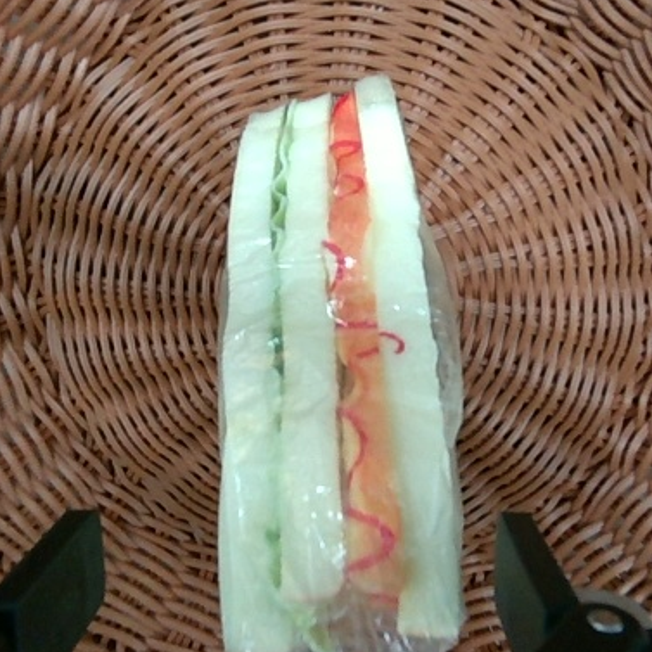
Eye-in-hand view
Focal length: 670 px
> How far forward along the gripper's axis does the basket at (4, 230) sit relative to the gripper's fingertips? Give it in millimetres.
~78 mm
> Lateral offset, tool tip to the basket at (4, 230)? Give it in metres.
left by 0.107 m
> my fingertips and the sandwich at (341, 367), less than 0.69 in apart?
no
